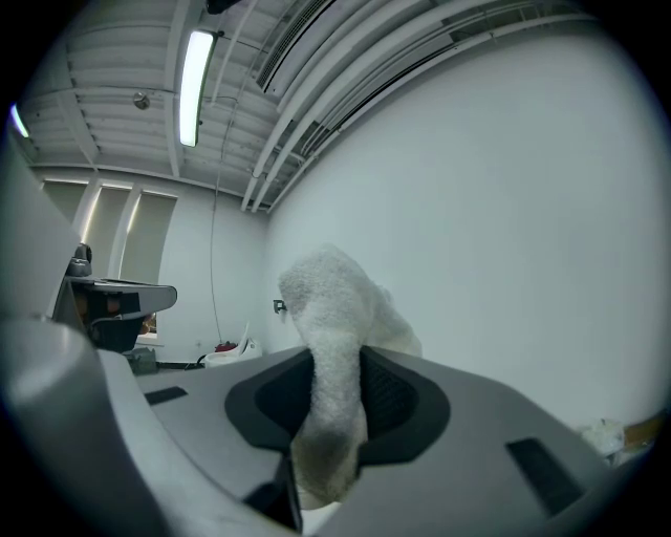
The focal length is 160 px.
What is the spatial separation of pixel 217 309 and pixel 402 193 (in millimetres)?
2546

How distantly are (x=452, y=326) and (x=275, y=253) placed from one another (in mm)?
1966

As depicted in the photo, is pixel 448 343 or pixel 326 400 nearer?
pixel 326 400

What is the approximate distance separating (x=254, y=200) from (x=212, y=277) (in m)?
1.361

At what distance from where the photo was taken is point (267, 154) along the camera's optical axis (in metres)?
1.305

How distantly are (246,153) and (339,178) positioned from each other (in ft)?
4.953

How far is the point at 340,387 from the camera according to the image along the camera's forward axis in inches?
3.33

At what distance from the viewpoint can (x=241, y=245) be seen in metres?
2.234

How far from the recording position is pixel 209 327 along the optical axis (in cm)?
178.8

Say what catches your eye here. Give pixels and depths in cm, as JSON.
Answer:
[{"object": "cloth", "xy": [333, 314], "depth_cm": 10.1}]

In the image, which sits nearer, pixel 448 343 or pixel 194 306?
pixel 448 343

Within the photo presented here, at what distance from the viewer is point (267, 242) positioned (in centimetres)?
231.6

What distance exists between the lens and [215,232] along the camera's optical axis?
2005 mm

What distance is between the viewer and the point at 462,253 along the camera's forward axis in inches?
18.89

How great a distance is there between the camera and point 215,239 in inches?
78.60

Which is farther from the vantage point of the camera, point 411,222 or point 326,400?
point 411,222

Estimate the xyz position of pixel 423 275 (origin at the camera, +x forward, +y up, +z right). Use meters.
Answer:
(0.587, -0.022, 0.332)

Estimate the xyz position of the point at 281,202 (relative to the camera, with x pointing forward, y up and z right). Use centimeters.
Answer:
(210.0, 96.1, -83.2)
